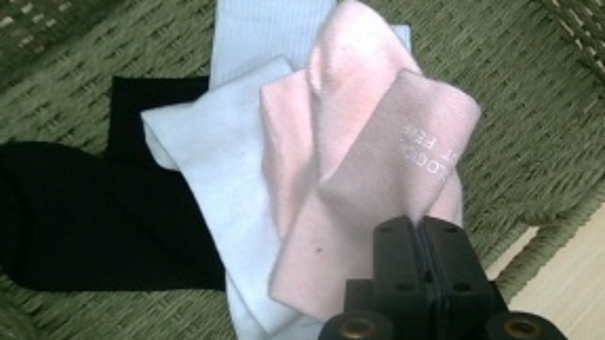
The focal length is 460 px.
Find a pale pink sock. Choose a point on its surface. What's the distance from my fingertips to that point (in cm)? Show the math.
Where the fingertips would meet: pixel (410, 256), depth ≈ 11.4 cm
Pale pink sock: pixel (384, 184), depth ≈ 13.7 cm
Forward = object depth - fingertip depth = 13.7 - 11.4 = 2.3 cm
Right of the fingertips ≈ -0.6 cm
Down from the fingertips ≈ -2.0 cm
Total distance = sqrt(forward^2 + right^2 + down^2) = sqrt(2.3^2 + (-0.6)^2 + (-2.0)^2) = 3.1 cm
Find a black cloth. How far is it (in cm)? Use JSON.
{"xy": [89, 224], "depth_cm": 24.2}
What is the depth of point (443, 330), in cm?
8.1
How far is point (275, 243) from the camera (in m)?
0.246
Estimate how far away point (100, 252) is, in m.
0.246
